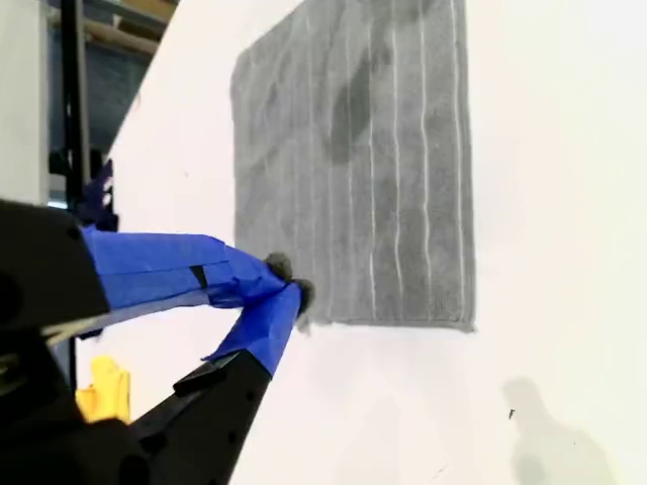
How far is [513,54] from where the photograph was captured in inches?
8.26

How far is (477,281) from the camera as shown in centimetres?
21.8

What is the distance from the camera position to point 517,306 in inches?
8.04

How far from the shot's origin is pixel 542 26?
0.200 meters

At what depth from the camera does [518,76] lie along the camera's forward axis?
0.682ft

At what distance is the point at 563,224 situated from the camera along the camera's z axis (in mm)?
192

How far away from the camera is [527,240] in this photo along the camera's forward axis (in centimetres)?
20.2
